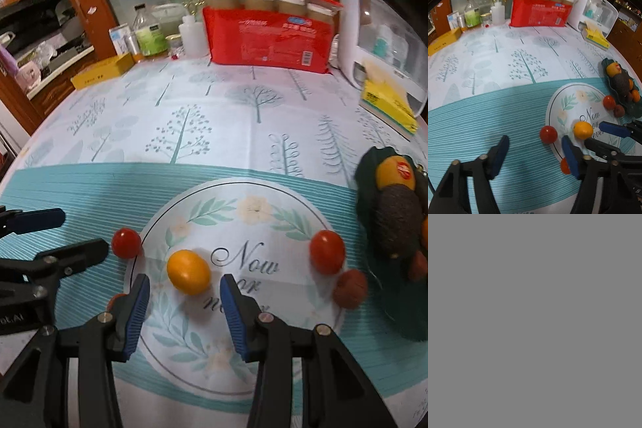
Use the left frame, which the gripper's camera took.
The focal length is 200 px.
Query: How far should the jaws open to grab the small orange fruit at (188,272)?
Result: ~3.8 centimetres
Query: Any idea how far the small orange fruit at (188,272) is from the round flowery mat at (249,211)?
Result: ~8.4 centimetres
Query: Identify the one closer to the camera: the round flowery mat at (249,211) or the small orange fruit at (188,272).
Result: the small orange fruit
